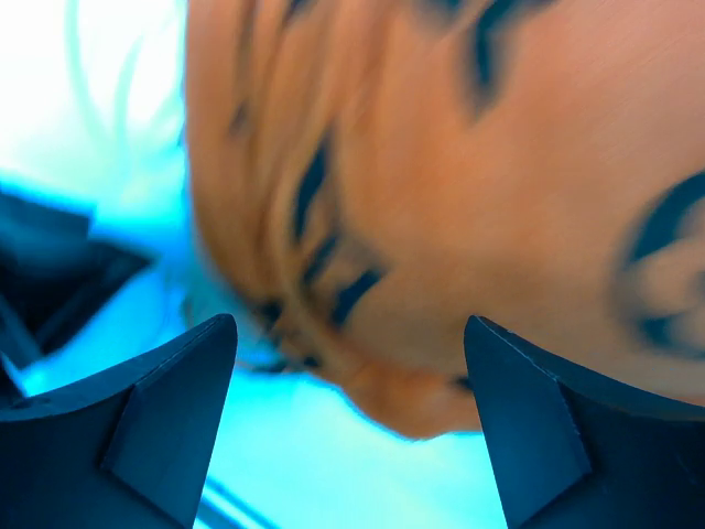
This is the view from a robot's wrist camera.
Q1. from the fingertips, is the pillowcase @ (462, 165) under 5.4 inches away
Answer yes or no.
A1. yes

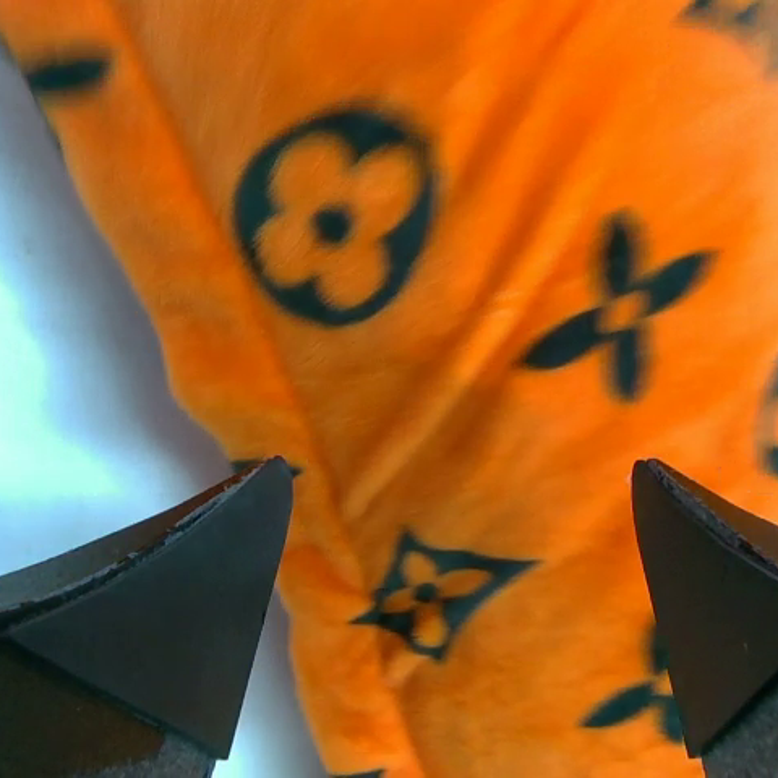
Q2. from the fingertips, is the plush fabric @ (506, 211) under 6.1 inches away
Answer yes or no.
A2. yes

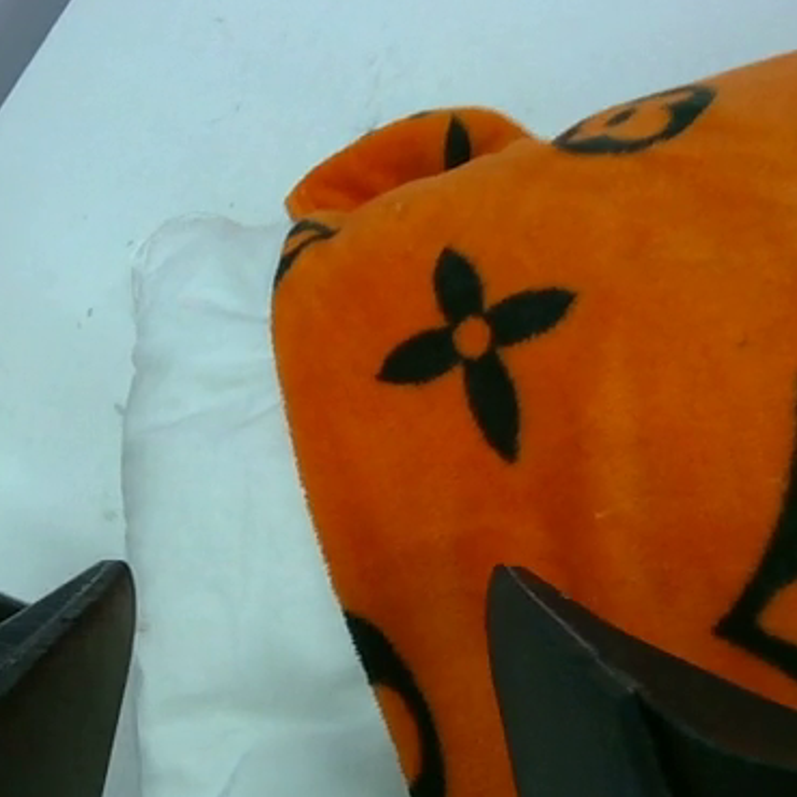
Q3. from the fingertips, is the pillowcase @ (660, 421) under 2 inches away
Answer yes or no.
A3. no

